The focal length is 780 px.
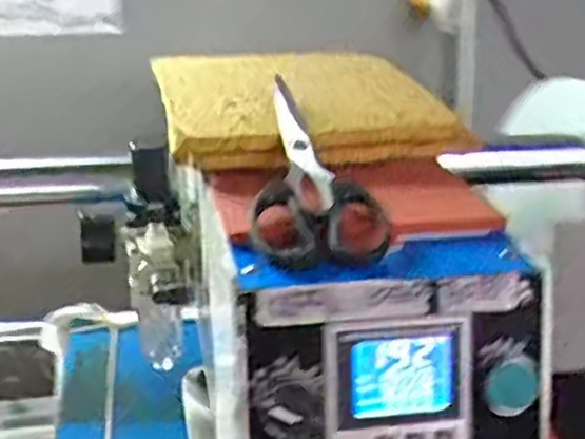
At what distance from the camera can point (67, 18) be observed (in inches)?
37.50

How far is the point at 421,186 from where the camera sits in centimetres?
47.7

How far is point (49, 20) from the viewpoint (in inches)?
37.21

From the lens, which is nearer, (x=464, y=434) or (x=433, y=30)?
(x=464, y=434)

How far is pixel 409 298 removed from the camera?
376 millimetres

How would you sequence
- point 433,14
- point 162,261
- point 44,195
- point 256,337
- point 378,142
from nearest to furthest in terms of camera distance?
point 256,337 < point 378,142 < point 162,261 < point 44,195 < point 433,14

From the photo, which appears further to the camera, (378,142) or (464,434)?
(378,142)

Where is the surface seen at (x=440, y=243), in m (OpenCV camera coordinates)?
(0.078, 0.013, 0.418)

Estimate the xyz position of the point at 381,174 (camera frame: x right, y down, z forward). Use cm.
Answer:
(5.4, -2.7, 48.0)

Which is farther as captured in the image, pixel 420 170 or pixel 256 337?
pixel 420 170

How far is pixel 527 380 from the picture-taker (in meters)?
0.389

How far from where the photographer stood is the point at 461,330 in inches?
15.10

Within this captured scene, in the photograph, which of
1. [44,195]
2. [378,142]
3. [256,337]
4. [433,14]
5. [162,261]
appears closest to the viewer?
[256,337]

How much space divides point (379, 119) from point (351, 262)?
139mm

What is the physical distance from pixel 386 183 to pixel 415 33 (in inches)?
23.25

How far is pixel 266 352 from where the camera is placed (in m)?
0.368

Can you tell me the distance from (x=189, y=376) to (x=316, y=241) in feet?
0.840

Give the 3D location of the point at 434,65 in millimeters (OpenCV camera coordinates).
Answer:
(185, -200, 1029)

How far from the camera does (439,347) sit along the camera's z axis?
0.381 meters

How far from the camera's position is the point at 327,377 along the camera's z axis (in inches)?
14.77

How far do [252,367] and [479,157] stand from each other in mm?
490

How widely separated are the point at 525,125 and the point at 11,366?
73.2 centimetres

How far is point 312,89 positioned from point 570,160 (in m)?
0.361
